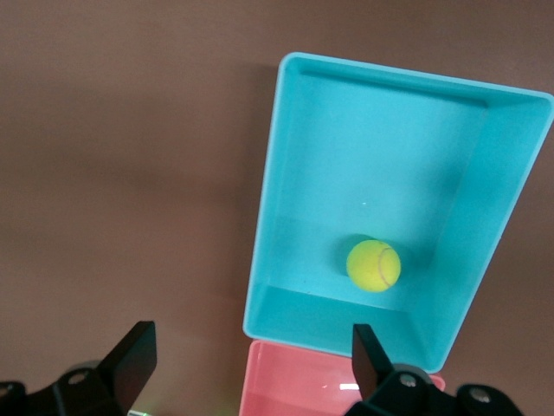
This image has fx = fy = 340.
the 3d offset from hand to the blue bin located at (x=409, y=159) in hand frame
Right: 16.7 cm, up: 9.1 cm, forward: 24.2 cm.
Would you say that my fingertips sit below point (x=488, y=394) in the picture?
No.
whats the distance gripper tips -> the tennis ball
About 25.6 cm.
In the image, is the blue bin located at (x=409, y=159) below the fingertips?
No.
